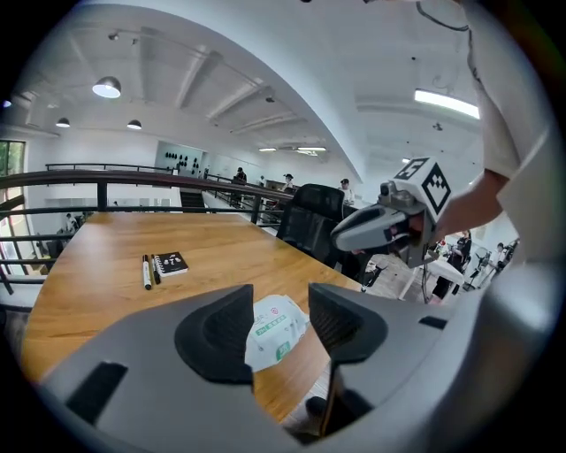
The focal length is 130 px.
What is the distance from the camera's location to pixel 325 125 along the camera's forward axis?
1728 mm

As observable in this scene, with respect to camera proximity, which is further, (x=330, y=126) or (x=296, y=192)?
(x=330, y=126)

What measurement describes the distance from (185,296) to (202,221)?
0.558 m

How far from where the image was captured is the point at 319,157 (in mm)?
5285

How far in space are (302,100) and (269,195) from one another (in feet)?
4.127

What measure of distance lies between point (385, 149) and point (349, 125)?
2.552m

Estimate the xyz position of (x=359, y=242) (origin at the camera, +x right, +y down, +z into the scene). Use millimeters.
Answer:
(105, 27, 162)

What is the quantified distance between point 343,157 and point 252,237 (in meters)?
3.193

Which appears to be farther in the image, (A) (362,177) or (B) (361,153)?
(A) (362,177)

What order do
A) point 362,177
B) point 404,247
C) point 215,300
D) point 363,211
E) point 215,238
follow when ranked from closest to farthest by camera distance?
point 215,300 → point 404,247 → point 363,211 → point 215,238 → point 362,177

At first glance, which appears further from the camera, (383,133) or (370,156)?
(370,156)

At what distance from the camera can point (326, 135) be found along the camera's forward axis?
205.3cm

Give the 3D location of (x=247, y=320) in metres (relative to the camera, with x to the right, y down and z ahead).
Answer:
(-0.026, 0.076, 0.087)

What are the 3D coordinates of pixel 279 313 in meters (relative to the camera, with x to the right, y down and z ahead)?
(-0.004, 0.201, 0.260)

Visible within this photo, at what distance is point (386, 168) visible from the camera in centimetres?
409.3

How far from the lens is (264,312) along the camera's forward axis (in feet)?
0.817

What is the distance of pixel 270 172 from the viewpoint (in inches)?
240.86

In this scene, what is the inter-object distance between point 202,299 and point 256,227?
2.799 feet

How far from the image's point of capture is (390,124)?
2.407 metres

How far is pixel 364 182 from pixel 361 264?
4.896 meters

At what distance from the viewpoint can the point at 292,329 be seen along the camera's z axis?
0.234 metres

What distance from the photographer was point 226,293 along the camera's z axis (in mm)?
79

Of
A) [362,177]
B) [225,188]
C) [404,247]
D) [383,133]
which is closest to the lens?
[404,247]
